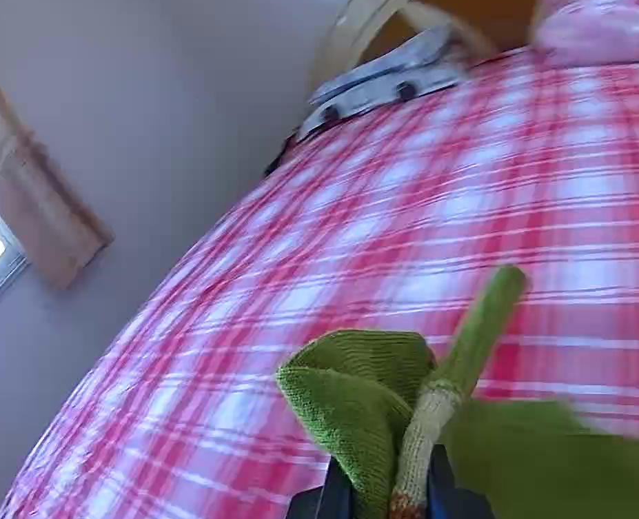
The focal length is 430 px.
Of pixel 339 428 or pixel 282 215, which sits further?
pixel 282 215

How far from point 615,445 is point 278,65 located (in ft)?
6.554

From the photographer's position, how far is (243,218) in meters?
1.026

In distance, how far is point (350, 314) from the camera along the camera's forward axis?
0.438 metres

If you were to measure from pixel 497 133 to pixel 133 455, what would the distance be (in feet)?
2.442

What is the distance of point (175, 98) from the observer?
193.1 centimetres

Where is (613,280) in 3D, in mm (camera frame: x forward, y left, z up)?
(287, -238, -7)

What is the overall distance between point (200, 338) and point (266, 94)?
5.456 feet

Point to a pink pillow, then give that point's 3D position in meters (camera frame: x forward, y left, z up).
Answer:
[636,23], at (0.713, -0.725, 0.649)

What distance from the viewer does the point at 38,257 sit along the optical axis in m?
1.344

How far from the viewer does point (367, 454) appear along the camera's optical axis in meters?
0.083

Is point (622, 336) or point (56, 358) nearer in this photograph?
point (622, 336)

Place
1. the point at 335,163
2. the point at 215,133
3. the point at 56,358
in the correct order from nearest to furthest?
the point at 335,163 < the point at 56,358 < the point at 215,133

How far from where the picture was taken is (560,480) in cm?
18.4

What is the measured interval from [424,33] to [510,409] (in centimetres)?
143.8

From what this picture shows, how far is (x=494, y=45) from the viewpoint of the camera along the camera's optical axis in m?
1.306

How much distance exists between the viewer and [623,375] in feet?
0.718

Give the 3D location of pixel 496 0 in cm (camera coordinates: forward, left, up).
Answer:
(119.4, -55.5, 94.9)
